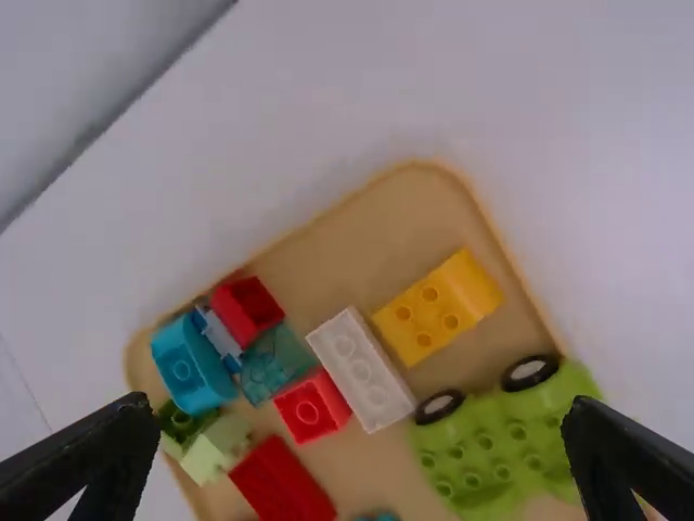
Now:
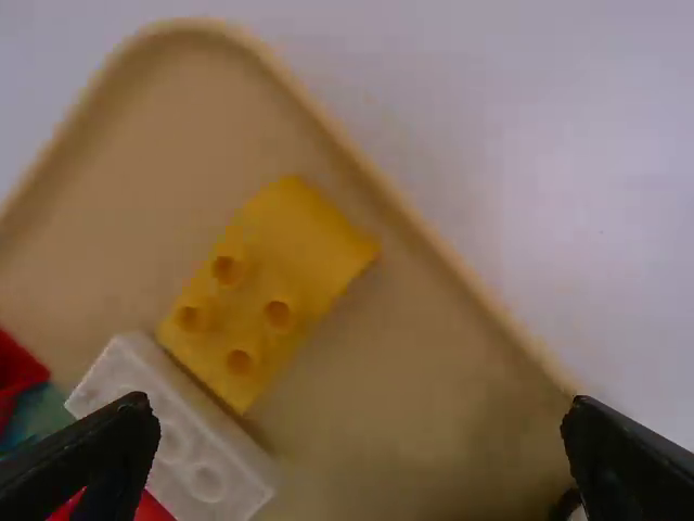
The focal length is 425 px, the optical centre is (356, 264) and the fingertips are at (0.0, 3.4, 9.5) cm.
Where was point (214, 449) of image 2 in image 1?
[384, 381]
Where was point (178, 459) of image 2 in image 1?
[362, 381]
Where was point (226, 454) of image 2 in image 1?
[391, 384]
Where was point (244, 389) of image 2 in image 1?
[420, 353]
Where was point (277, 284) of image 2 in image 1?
[454, 307]
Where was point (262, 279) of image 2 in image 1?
[447, 303]
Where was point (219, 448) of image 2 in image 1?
[389, 381]
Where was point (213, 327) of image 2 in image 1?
[414, 320]
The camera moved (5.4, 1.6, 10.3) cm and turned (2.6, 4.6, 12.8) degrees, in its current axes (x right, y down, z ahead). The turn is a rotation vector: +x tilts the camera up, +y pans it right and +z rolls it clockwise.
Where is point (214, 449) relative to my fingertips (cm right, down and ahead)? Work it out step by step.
In image 1: (384, 381)
Lens distortion: small
Without the rotation = (384, 381) rotated by (-2.6, -4.6, -12.8) degrees = (378, 396)
Parallax in x = 378 - 214 = 164 px
Pixels from centre = 378 - 356 = 22 px
Depth = (focal length × move right - pixels from centre × move ahead) / parallax = (425 × 5.4 - 22 × 10.3) / 164 = (2295 - 226.6) / 164 = 2068.4 / 164 = 12.6 cm
Right of the camera = (x - centre x) × depth / focal length = (214 - 356) × 12.6 / 425 = -4.2 cm
Down from the camera = (y - centre y) × depth / focal length = (449 - 264) × 12.6 / 425 = 5.5 cm
Offset = (right, down, depth) - fingertips = (-4.2, 5.5, 12.6) - (0.0, 3.4, 9.5) = (-4.2, 2.1, 3.1) cm
Between the fingers? no
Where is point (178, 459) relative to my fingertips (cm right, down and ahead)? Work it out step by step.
In image 1: (362, 381)
Lens distortion: small
Without the rotation = (362, 381) rotated by (-2.6, -4.6, -12.8) degrees = (356, 401)
Parallax in x = 356 - 178 = 178 px
Pixels from centre = 356 - 356 = 0 px
Depth = (focal length × move right - pixels from centre × move ahead) / parallax = (425 × 5.4 - 0 × 10.3) / 178 = (2295 - 0) / 178 = 2295 / 178 = 12.9 cm
Right of the camera = (x - centre x) × depth / focal length = (178 - 356) × 12.9 / 425 = -5.4 cm
Down from the camera = (y - centre y) × depth / focal length = (459 - 264) × 12.9 / 425 = 5.9 cm
Offset = (right, down, depth) - fingertips = (-5.4, 5.9, 12.9) - (0.0, 3.4, 9.5) = (-5.4, 2.5, 3.4) cm
Between the fingers? no
